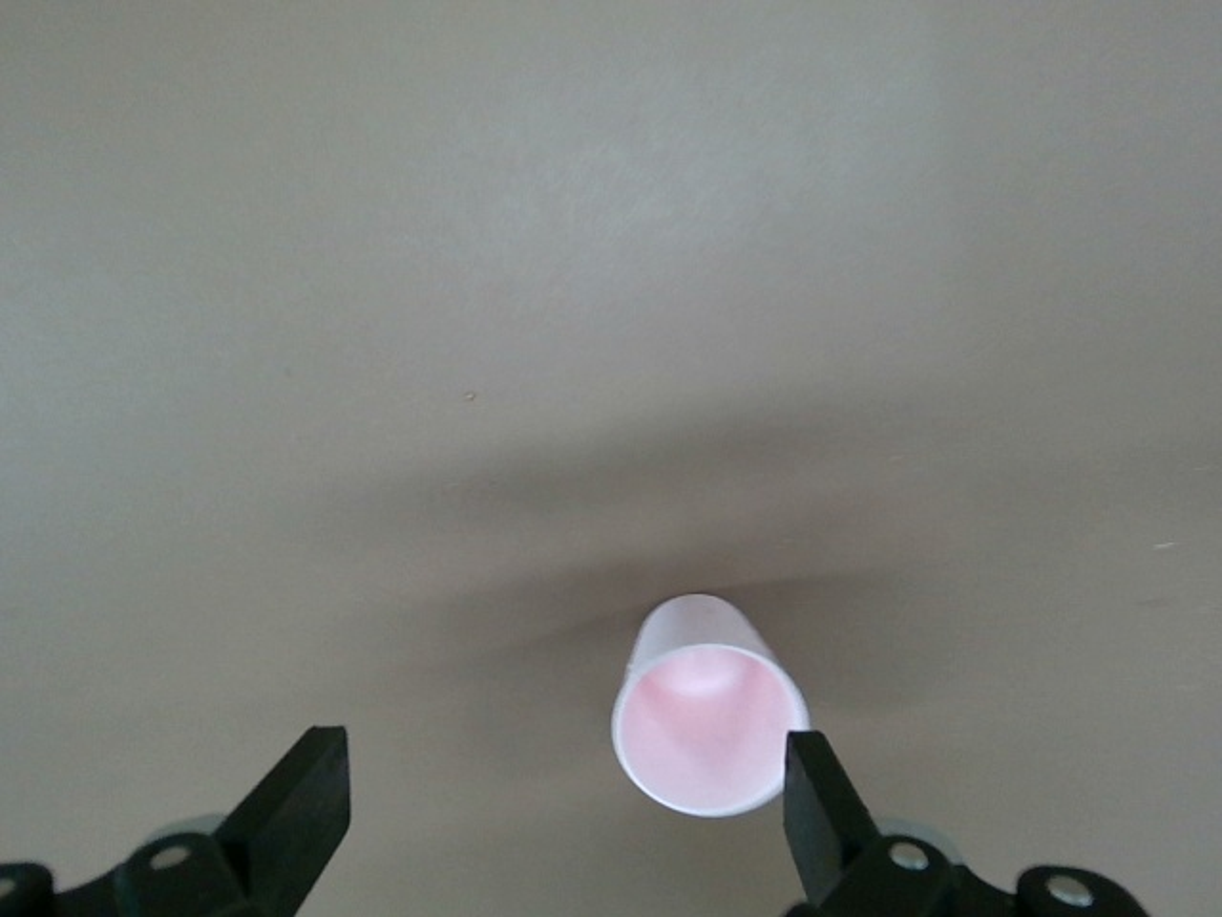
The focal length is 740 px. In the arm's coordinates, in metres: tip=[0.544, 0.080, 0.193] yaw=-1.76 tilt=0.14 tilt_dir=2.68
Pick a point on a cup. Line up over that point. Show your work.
Cup: at (694, 765)
Where the gripper would land: (611, 502)
Offset right in the picture ~ 0.037 m
Offset up in the picture ~ -0.103 m
Picture right, in the arm's axes = (cos(yaw), sin(yaw)) = (cos(-1.76), sin(-1.76)) = (-0.188, -0.982)
Picture up, in the arm's axes = (-sin(yaw), cos(yaw)) = (0.982, -0.188)
Move = offset right * picture right + offset up * picture up = 0.037 * (-0.188, -0.982) + (-0.103) * (0.982, -0.188) = (-0.108, -0.017) m
New position = tip + move = (0.544, 0.080) + (-0.108, -0.017) = (0.436, 0.063) m
Length of the move = sqrt((-0.108)**2 + (-0.017)**2) = 0.109 m
Lined up before the move (within 0.02 m)? 0.109 >= 0.02, so no
